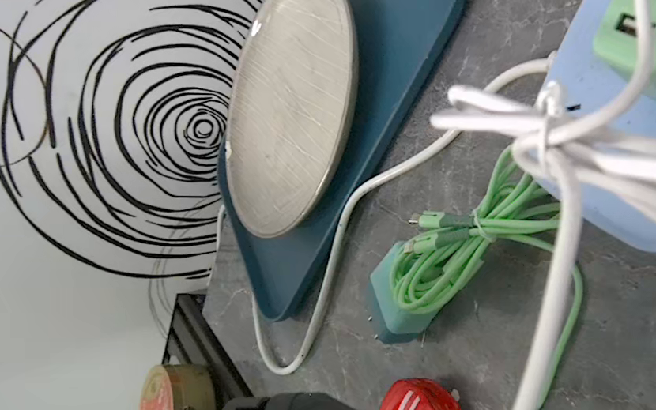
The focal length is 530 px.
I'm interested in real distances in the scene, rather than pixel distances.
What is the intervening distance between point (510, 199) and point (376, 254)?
13.8cm

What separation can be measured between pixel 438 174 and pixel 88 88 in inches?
15.41

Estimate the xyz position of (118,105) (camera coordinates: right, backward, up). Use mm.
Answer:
(-192, -598, 87)

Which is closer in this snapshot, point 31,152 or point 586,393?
point 586,393

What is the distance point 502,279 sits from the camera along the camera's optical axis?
267mm

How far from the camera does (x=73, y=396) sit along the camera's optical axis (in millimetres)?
667

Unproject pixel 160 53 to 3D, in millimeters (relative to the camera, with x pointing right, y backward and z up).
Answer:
(-154, -599, 137)

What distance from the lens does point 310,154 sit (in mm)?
422

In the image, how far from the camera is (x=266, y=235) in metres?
0.45

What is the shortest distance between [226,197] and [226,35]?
170mm

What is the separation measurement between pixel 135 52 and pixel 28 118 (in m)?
0.11

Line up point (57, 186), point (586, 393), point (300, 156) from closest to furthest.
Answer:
point (586, 393) → point (300, 156) → point (57, 186)

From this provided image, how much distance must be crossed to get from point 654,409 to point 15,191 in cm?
57.7

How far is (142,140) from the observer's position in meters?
0.62

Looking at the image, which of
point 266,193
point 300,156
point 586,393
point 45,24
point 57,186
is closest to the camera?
point 586,393

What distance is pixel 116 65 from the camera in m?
0.59

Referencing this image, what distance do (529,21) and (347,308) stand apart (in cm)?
21.7

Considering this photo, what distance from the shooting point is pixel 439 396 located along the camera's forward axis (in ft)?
0.90

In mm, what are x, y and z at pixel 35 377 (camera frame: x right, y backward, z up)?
(-295, -644, -174)

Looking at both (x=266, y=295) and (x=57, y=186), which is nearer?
(x=266, y=295)

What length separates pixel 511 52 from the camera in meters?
0.29

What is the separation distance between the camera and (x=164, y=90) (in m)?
0.61

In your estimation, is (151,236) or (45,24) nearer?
(45,24)
